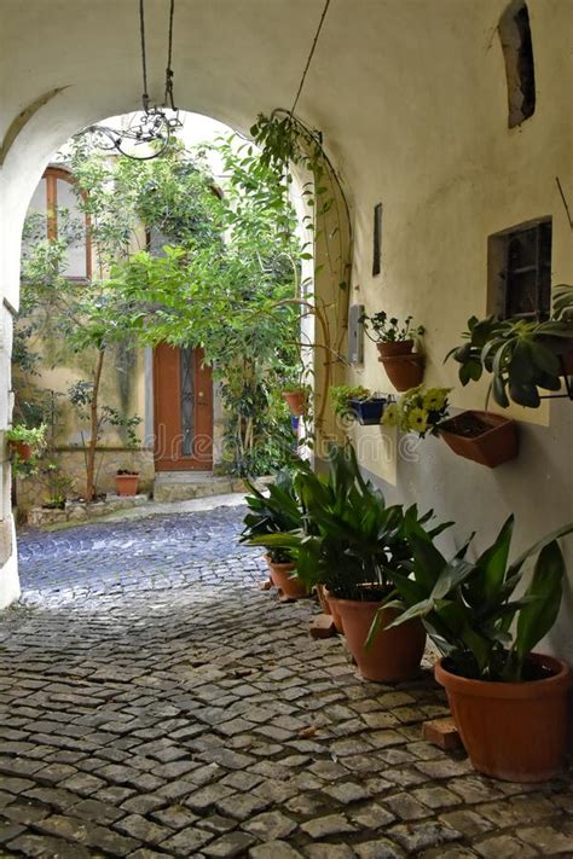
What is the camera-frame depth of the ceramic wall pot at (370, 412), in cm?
504.1
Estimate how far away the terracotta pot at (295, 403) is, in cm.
664.8
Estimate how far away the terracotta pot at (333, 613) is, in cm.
394.6
